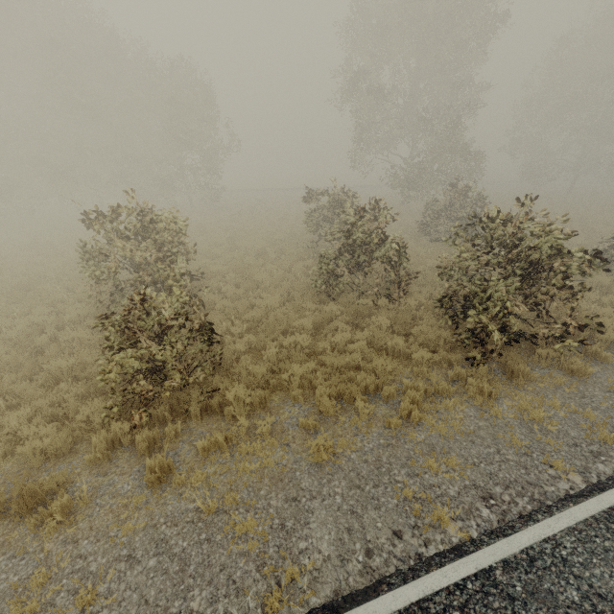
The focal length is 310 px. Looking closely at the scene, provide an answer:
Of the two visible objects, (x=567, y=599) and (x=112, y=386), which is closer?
(x=567, y=599)

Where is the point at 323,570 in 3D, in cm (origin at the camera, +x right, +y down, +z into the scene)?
(21, 327, 381)

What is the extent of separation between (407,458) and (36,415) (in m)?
6.93

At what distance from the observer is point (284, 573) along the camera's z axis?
3.80 meters

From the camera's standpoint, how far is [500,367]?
7.25 metres

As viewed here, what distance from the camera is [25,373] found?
7.28 m

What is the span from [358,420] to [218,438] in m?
2.56

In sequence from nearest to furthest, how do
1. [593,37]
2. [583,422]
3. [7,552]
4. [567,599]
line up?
[567,599] < [7,552] < [583,422] < [593,37]

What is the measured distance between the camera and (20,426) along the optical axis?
229 inches

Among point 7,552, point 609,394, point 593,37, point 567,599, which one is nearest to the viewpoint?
point 567,599

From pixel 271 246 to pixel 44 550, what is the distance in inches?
572

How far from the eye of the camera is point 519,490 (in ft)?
15.4

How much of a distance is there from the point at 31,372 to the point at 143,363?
3.86m

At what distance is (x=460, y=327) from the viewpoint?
29.7ft

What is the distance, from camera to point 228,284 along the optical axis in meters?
11.6

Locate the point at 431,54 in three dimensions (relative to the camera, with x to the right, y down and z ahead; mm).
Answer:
(9257, -18836, 22875)

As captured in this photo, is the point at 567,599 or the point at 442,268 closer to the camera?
the point at 567,599

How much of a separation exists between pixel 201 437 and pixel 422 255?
13423mm

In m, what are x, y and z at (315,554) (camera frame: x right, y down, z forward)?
(0.11, 3.21, 3.98)

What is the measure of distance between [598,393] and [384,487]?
542cm

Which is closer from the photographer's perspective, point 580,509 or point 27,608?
point 27,608
